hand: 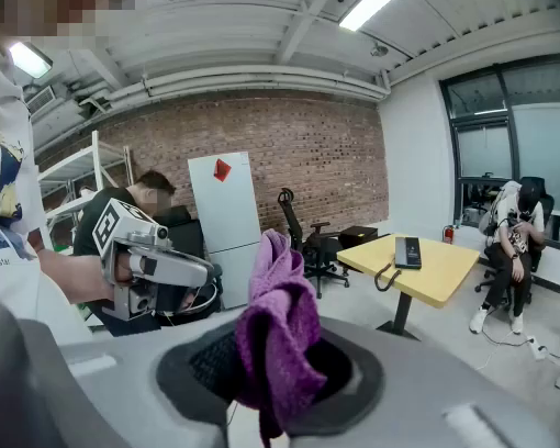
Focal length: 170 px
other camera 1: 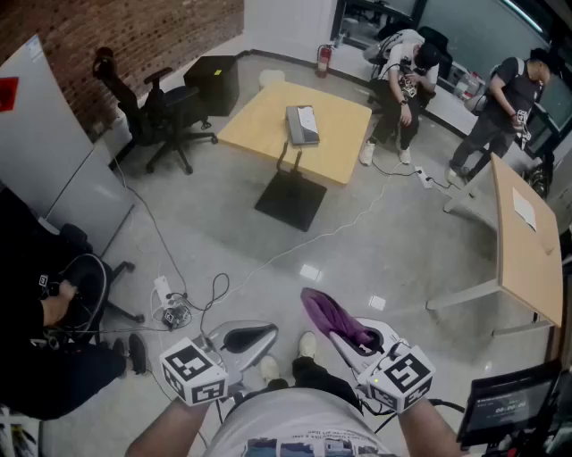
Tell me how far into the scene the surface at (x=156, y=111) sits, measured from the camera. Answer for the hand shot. roughly 1.48m
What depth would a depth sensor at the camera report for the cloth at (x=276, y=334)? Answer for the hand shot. roughly 0.06m
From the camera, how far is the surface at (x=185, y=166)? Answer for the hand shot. roughly 1.70m
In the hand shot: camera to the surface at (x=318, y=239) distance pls roughly 1.50m
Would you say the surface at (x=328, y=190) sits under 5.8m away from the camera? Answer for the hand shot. yes
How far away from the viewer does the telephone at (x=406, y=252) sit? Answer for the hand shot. roughly 0.65m
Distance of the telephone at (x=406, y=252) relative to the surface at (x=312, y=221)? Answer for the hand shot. roughly 1.68m
